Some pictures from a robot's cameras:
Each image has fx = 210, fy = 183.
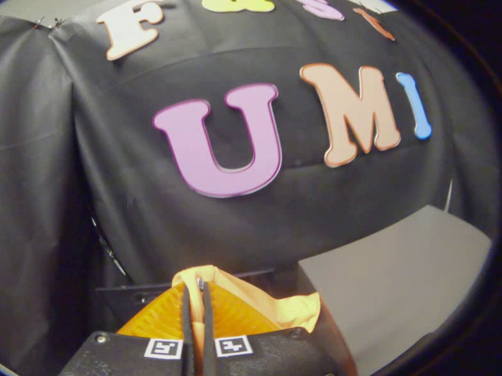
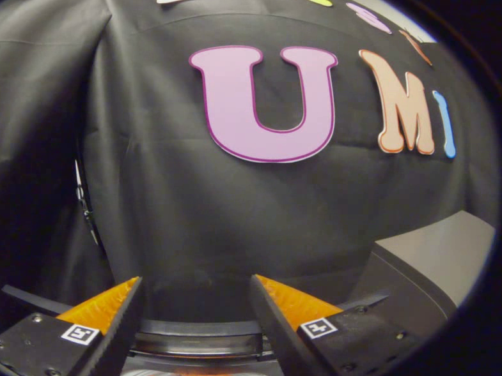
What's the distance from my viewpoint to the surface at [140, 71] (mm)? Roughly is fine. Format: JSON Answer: {"result_mm": 321}
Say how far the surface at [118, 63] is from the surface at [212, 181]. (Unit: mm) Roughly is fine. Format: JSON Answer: {"result_mm": 354}
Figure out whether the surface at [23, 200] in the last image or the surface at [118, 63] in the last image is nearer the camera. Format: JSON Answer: {"result": "surface at [23, 200] in the last image"}
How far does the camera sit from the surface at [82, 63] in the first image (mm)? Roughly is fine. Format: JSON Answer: {"result_mm": 363}
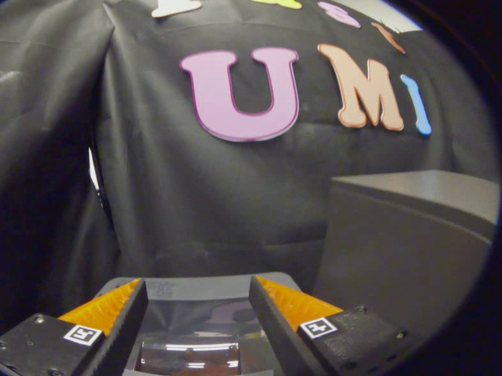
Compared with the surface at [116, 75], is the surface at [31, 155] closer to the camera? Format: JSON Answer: {"result": true}
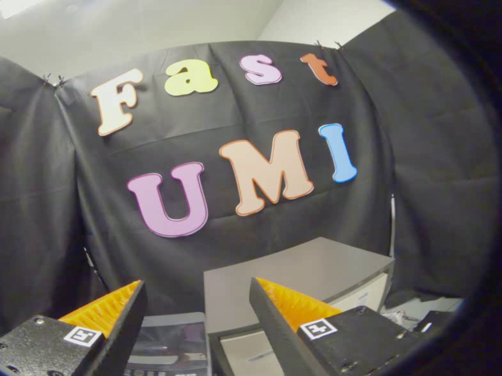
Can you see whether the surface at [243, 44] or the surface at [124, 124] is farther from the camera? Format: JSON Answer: {"result": "surface at [243, 44]"}
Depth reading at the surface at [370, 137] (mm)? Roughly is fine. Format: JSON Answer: {"result_mm": 898}
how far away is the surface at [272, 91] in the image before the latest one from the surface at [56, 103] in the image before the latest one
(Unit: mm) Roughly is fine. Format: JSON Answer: {"result_mm": 434}
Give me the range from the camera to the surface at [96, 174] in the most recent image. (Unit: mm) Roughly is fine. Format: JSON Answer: {"result_mm": 587}
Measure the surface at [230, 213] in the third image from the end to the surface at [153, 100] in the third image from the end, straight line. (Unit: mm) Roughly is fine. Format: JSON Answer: {"result_mm": 300}
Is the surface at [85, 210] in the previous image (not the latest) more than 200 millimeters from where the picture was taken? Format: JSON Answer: {"result": true}
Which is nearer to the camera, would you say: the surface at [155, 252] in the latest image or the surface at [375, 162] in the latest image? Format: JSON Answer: {"result": "surface at [155, 252] in the latest image"}
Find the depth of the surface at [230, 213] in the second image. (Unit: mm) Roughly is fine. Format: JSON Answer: {"result_mm": 405}
